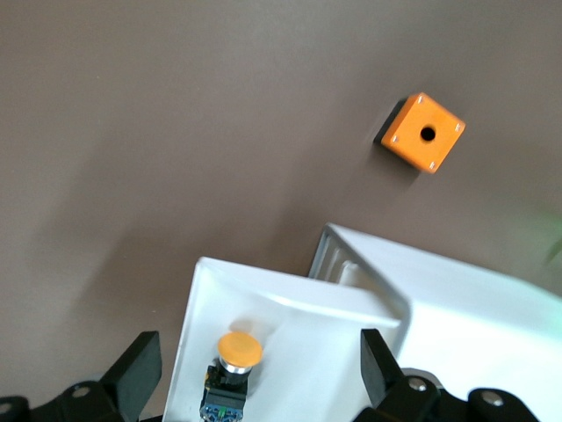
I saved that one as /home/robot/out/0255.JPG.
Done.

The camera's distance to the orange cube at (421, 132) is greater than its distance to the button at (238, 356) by 6.1 inches.
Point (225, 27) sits 17.3 inches from the camera.
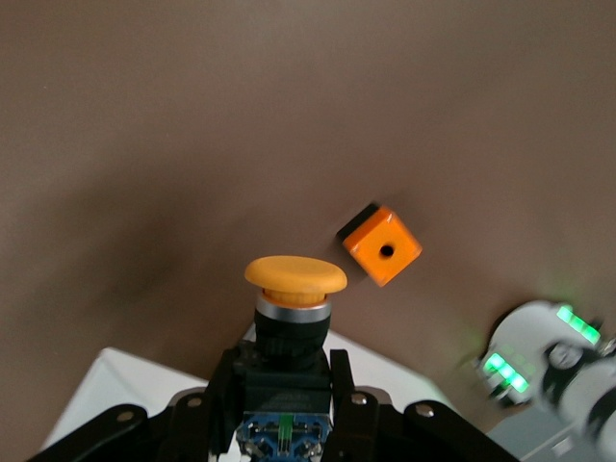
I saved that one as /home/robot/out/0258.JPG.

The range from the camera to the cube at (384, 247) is 19.8 inches.
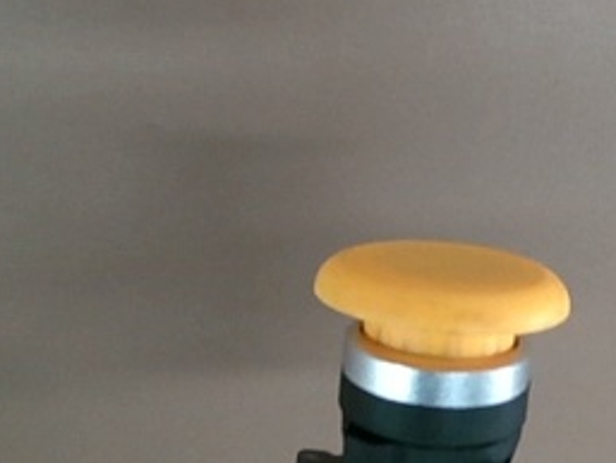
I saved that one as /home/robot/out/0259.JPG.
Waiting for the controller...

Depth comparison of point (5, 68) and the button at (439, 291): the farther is point (5, 68).
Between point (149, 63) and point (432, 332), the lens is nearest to point (432, 332).
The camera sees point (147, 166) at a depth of 11.7 inches.
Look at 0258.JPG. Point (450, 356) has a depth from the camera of 26.3 inches.
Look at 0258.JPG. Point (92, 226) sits 17.8 inches from the camera.
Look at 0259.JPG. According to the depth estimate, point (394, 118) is 11.2 inches from the camera.
